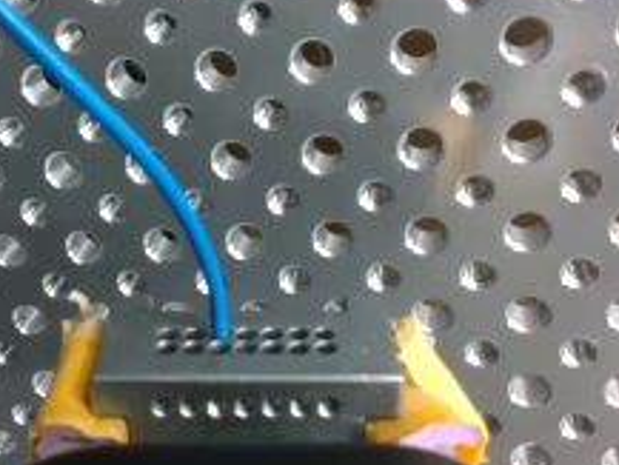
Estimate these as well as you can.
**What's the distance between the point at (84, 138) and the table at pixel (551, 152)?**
99 millimeters.

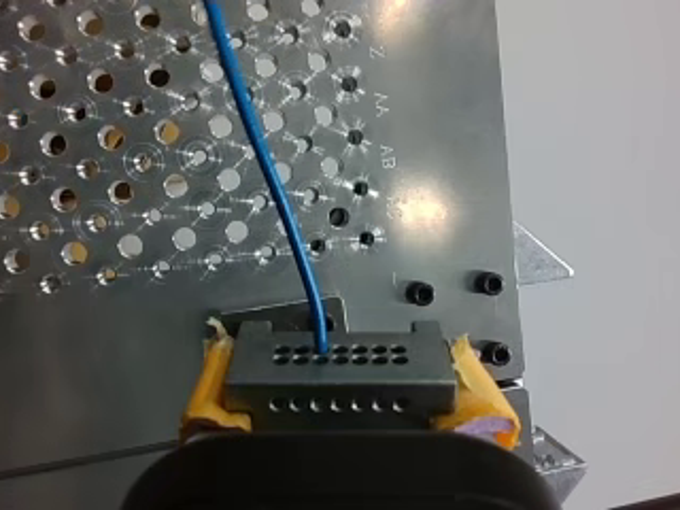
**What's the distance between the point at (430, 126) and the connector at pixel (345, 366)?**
156 millimeters.

